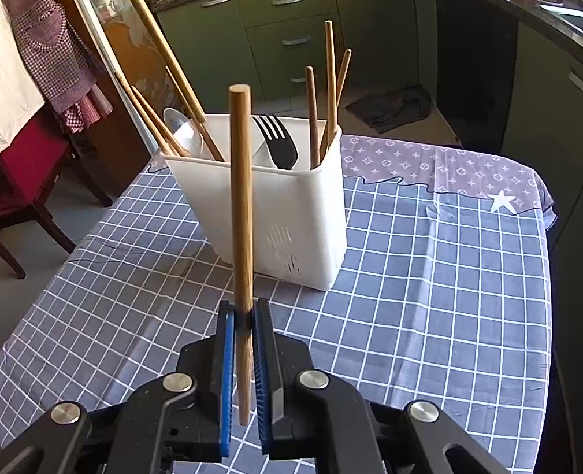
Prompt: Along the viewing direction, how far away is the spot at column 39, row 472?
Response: approx. 4.3 centimetres

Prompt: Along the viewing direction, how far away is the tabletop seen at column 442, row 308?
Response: approx. 31.6 centimetres

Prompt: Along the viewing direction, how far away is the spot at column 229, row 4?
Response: approx. 141.6 centimetres

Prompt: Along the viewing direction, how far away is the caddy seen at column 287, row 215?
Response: approx. 27.1 centimetres

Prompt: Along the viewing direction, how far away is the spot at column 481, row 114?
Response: approx. 114.4 centimetres

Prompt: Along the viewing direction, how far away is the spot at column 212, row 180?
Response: approx. 27.2 centimetres

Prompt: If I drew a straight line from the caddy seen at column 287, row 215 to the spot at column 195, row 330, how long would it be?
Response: approx. 16.3 centimetres

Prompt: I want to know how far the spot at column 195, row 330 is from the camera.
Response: approx. 34.4 centimetres

